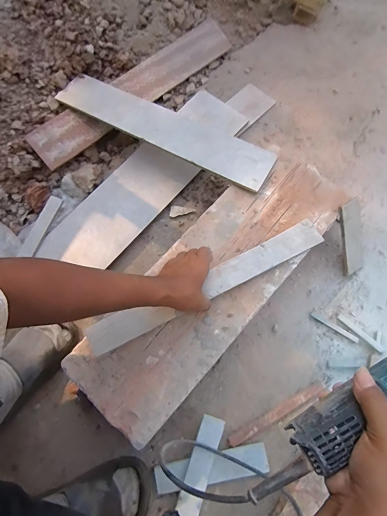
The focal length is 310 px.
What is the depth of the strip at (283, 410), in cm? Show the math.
Edge pixels: (228, 443), (324, 386)
True size ≈ 20.6 cm
Size in the image = √((324 - 228)² + (443 - 386)²) = 112 px
Depth = focal length × true size / size in the image = 310 × 20.6 / 112 = 57.0 cm
